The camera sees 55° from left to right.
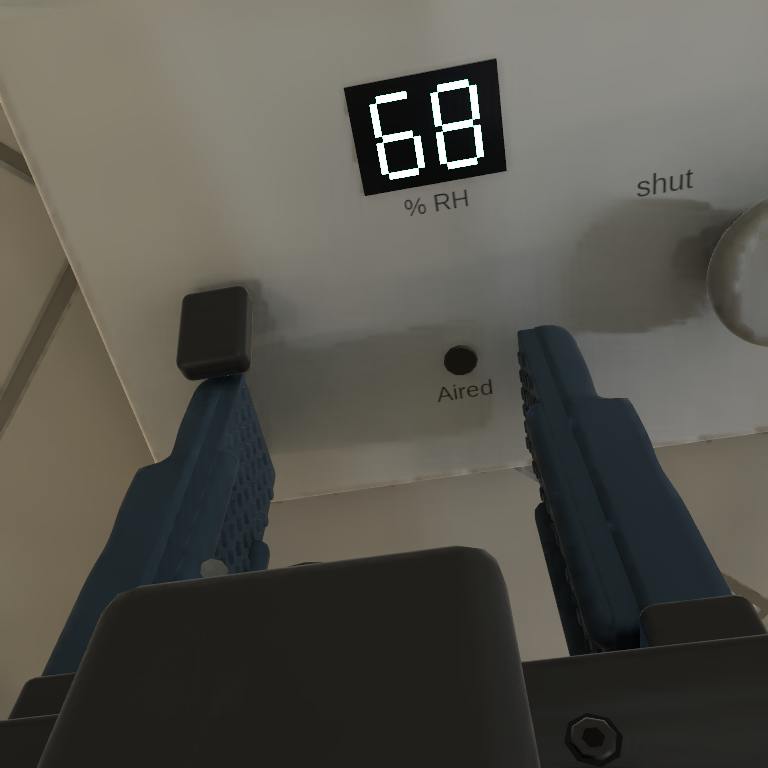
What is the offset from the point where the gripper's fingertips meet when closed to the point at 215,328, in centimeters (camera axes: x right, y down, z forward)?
(-3.4, -1.6, -1.4)

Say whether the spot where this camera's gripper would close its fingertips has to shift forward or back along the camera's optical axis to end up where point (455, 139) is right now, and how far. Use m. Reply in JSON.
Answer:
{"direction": "back", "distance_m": 0.021}

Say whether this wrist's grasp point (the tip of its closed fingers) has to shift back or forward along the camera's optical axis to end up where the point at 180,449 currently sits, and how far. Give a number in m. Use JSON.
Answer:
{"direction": "back", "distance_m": 0.026}

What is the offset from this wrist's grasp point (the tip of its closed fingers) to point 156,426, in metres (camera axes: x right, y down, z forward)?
(-0.054, 0.005, 0.014)

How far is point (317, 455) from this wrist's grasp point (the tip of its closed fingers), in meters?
0.03

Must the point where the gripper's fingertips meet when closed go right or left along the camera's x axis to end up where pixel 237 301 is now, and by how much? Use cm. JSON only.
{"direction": "left", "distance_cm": 3.0}

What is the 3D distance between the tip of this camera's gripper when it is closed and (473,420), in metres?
0.02

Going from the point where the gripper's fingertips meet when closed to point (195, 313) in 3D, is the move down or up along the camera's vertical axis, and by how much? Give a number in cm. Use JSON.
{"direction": "up", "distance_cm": 1.9}

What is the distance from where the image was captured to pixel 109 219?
0.479 ft

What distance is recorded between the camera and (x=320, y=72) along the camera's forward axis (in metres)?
0.13

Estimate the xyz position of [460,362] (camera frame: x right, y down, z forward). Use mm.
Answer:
(17, -5, 162)

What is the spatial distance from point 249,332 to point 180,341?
0.01 meters

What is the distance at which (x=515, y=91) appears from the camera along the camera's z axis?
134 mm

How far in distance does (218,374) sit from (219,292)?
0.02 meters

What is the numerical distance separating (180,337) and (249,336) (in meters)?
0.01

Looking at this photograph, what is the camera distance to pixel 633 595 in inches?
3.45

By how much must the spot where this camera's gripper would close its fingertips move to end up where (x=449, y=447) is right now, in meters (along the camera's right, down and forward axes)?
(0.014, 0.010, 0.017)

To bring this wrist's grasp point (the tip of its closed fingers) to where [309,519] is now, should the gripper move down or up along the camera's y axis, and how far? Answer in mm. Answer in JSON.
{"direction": "down", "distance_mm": 35}

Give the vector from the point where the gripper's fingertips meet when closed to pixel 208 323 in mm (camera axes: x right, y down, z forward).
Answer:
(-36, -17, -13)

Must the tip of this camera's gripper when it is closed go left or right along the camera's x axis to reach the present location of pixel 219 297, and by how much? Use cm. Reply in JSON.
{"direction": "left", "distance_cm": 3.4}
